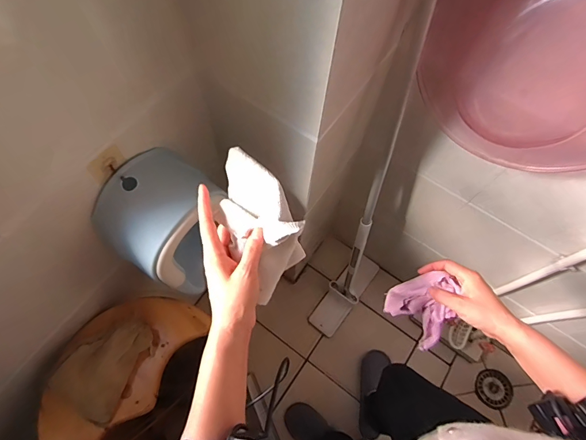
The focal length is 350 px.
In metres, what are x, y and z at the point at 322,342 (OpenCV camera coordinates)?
(0.115, 0.491, 1.433)

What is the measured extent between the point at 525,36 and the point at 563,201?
0.35m

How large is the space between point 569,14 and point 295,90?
0.36 m

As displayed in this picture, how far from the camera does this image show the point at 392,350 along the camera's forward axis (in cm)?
142.3

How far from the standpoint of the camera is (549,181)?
2.272 ft

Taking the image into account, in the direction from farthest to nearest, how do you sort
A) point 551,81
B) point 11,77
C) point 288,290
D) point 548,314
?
point 288,290 > point 548,314 > point 551,81 > point 11,77

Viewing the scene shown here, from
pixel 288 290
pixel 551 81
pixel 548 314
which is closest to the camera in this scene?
pixel 551 81

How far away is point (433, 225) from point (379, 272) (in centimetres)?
53.3

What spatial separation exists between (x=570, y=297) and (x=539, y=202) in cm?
36.9

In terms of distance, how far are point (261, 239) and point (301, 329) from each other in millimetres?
1126

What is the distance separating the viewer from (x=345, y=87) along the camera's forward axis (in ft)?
2.06

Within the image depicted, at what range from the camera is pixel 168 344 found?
2.674ft

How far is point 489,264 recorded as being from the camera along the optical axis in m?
1.06

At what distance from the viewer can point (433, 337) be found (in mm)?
555

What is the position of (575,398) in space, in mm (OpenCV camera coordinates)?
(322, 203, 421)

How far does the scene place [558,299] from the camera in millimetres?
980

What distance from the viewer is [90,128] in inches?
22.74

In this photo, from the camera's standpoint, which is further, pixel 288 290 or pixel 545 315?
pixel 288 290

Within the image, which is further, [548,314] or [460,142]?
[548,314]

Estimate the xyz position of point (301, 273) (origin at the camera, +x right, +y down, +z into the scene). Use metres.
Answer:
(0.036, 0.224, 1.511)

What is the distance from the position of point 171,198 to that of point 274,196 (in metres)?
0.31

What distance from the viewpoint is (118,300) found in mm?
845

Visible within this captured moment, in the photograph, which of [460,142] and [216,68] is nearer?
[216,68]
